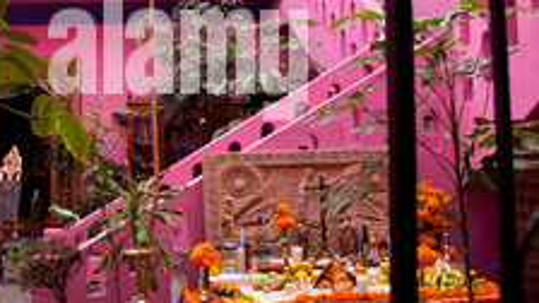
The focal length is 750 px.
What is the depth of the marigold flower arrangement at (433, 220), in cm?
320.3
